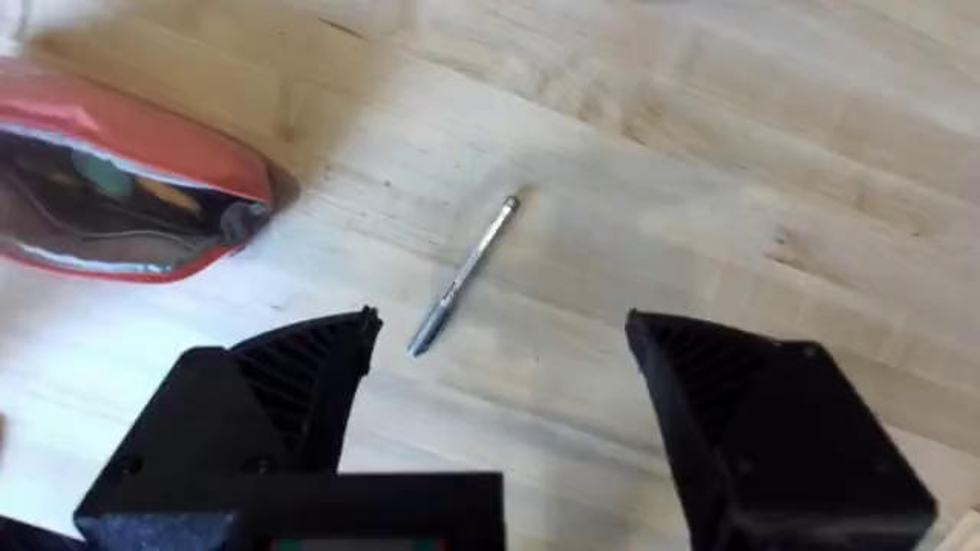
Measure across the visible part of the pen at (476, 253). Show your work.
Real size ≈ 14.4 cm
Endpoints: (413, 353), (513, 196)
Size in pixels = √((513 - 413)² + (353 - 196)²) = 186 px
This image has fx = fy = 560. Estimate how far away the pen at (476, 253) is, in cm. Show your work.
Distance = focal length · real size / size in pixels = 560 · 14.4 / 186 = 43.4 cm
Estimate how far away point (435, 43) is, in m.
0.396
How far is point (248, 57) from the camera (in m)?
0.396
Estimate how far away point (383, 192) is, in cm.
41.6
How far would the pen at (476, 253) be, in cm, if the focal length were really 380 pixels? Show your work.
Distance = focal length · real size / size in pixels = 380 · 14.4 / 186 = 29.4 cm
